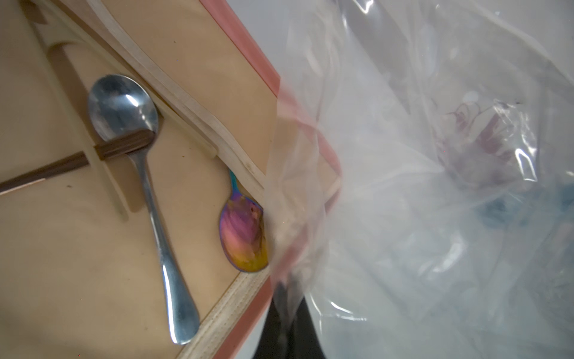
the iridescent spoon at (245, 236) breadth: 0.033 meters
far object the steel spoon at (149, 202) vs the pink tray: The pink tray
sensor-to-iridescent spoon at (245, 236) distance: 0.149 meters
